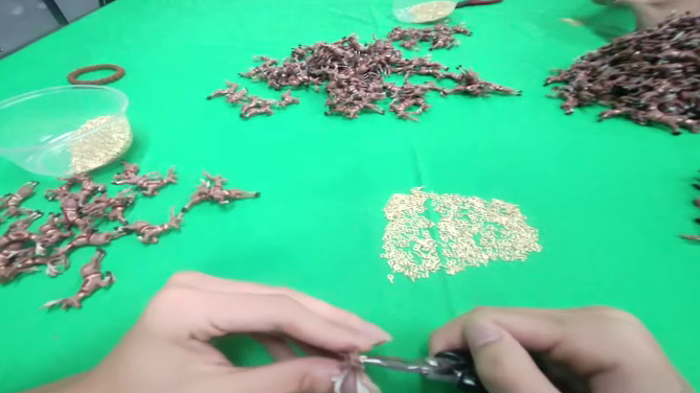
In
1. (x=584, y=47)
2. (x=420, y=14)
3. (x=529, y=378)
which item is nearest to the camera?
(x=529, y=378)

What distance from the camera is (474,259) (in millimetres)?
257

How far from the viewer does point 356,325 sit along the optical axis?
161 millimetres

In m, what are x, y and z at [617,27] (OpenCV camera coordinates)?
(0.463, -0.400, 0.657)

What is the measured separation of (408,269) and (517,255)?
8.0 centimetres

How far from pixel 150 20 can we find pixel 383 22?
0.498 metres

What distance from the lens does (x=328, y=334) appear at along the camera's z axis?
0.144 meters

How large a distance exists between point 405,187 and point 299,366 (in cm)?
20.4

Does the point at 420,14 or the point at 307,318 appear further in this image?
the point at 420,14

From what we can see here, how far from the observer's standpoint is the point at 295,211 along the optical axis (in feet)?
0.894

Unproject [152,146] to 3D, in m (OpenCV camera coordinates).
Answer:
(-0.211, -0.070, 0.316)

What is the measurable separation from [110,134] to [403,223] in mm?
296

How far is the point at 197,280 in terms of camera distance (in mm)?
153

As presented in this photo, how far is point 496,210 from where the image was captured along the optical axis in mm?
294

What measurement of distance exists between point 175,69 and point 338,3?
1.628 ft

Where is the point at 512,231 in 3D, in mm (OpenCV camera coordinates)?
(117, 34, 279)

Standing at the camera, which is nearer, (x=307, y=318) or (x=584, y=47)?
(x=307, y=318)

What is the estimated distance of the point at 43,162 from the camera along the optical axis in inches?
11.05

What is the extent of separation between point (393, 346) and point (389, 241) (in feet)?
0.294

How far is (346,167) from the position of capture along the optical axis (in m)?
0.317

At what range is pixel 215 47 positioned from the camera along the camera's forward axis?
52.2 centimetres

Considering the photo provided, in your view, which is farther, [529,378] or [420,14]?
[420,14]

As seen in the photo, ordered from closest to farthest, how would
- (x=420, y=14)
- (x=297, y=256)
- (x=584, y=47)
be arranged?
(x=297, y=256)
(x=584, y=47)
(x=420, y=14)
